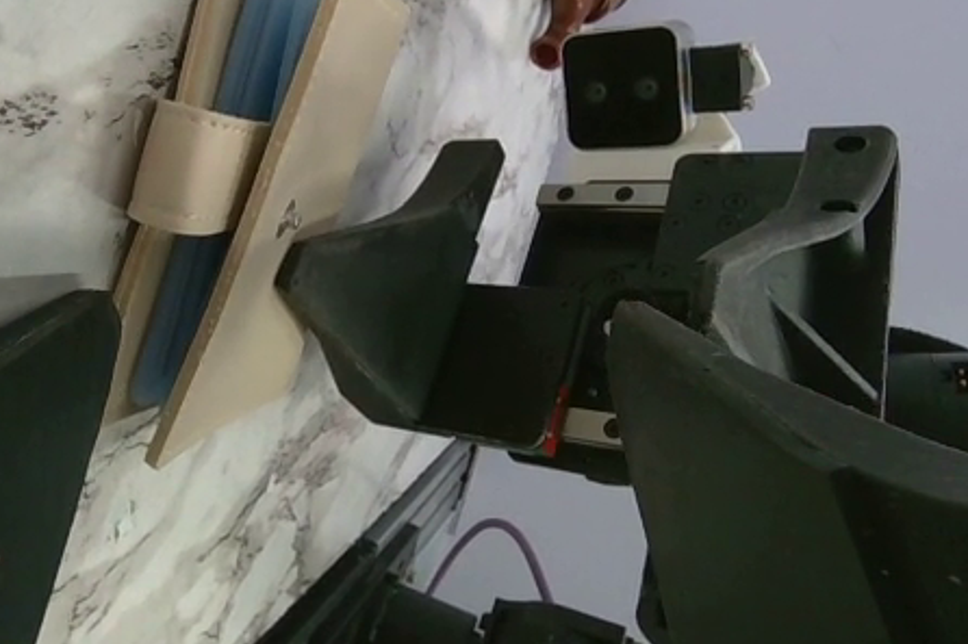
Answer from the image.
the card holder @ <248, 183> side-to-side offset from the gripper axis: Left 2 cm
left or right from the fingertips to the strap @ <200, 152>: Left
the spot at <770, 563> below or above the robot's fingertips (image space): Below
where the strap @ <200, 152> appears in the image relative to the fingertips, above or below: Above
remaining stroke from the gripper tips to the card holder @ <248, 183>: 3 cm
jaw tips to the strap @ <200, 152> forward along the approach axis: 2 cm
